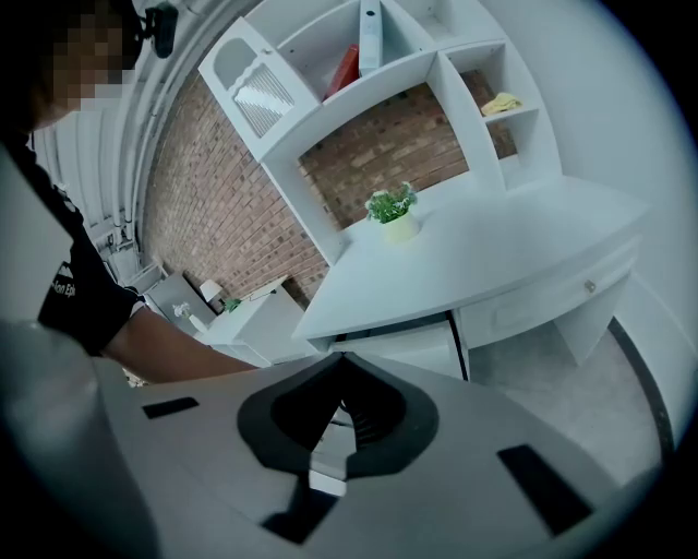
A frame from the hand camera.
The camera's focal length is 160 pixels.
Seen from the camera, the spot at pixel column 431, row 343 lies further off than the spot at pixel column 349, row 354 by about 27 centimeters.
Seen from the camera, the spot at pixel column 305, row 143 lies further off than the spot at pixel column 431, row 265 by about 24 centimeters.
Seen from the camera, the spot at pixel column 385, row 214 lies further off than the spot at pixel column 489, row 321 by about 28 centimeters.
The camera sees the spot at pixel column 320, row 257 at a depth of 107 centimeters.
